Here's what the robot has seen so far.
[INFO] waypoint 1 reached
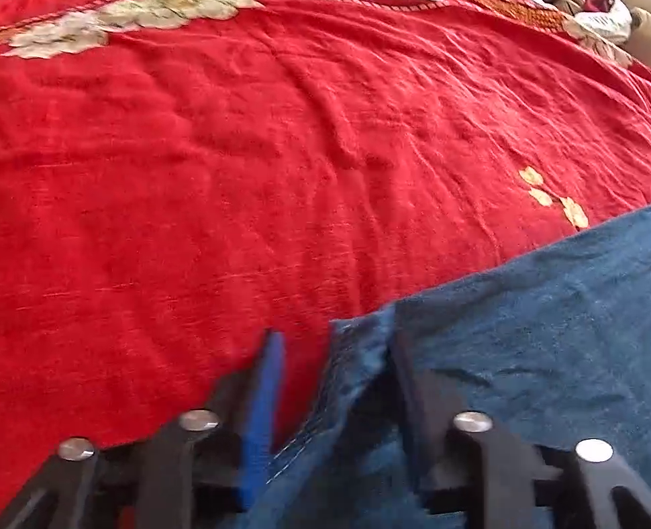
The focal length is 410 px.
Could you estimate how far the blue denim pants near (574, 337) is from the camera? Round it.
Roughly 5 in

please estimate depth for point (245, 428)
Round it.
Roughly 3 in

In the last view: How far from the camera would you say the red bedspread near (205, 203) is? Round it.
Roughly 6 in

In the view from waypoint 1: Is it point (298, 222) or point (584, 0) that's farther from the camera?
Point (584, 0)

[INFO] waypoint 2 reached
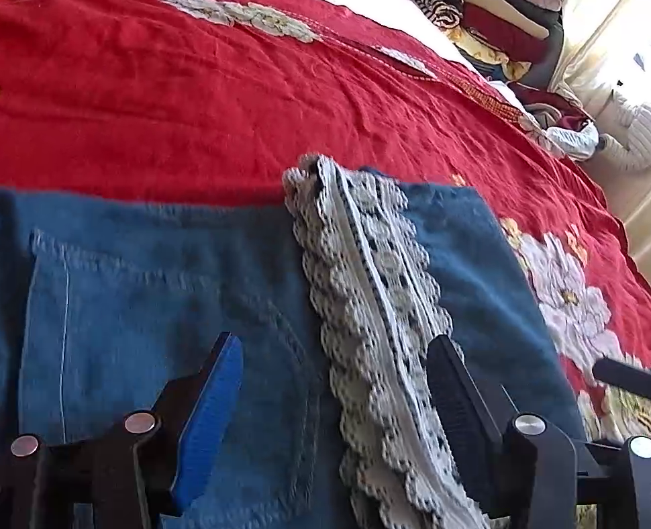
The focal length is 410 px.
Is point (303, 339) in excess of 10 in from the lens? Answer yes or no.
No

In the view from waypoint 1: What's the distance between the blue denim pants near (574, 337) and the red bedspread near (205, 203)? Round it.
Roughly 6 in

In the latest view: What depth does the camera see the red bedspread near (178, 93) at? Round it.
Roughly 10 in

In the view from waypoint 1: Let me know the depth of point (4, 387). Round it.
Roughly 4 in

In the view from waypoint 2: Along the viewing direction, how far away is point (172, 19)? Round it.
Roughly 12 in

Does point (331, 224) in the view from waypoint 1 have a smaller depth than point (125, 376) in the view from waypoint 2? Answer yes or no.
No

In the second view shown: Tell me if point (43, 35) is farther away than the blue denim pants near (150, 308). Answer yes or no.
Yes

